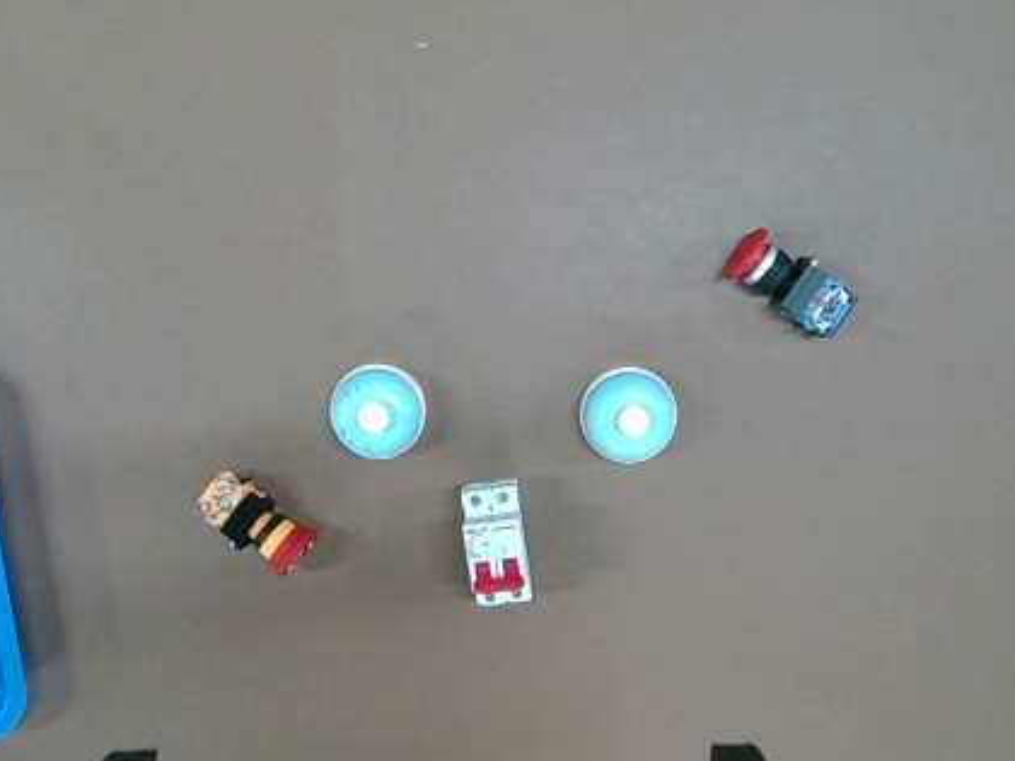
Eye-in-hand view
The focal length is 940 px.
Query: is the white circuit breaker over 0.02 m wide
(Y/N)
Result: Y.
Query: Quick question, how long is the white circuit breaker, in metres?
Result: 0.075 m.
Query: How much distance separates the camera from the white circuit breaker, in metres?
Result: 0.596 m.
